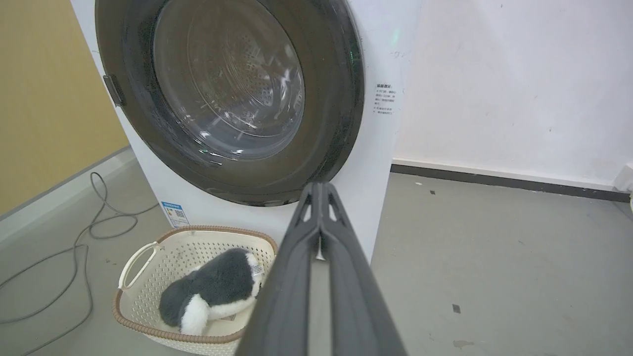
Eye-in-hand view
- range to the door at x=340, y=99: 34.8 centimetres
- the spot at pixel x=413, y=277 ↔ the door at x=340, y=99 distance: 52.9 centimetres
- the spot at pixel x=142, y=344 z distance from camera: 51.6 centimetres
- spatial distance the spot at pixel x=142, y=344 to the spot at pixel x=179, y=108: 52.7 centimetres
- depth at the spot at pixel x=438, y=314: 55.8 centimetres
